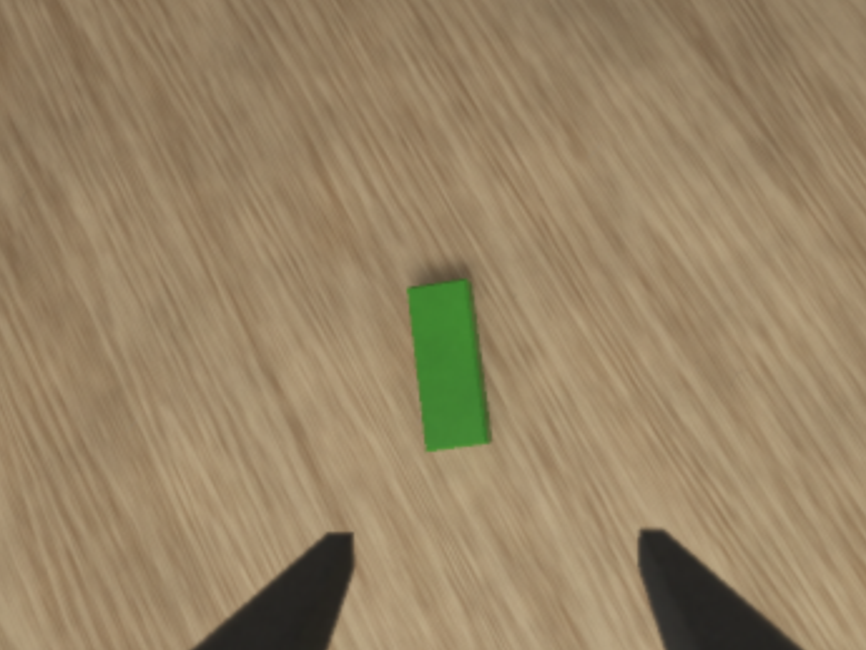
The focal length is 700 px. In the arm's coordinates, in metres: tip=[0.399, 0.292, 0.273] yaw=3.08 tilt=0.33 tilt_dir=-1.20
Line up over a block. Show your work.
Block: at (448, 365)
Spot straight below the gripper: (563, 451)
Error right in the image ≈ -0.054 m
Error up in the image ≈ 0.042 m
Image right, in the arm's axes = (cos(yaw), sin(yaw)) = (cos(3.08), sin(3.08)) = (-0.998, 0.062)
Image up, in the arm's axes = (-sin(yaw), cos(yaw)) = (-0.062, -0.998)
Move = error right × image right + error up × image up = -0.054 × (-0.998, 0.062) + 0.042 × (-0.062, -0.998) = (0.051, -0.045) m
Goal = tip + move = (0.399, 0.292) + (0.051, -0.045) = (0.450, 0.247) m
Length of the move = √(0.051² + (-0.045)²) = 0.068 m
Lined up already (within 0.02 m)? 0.068 ≥ 0.02, so no
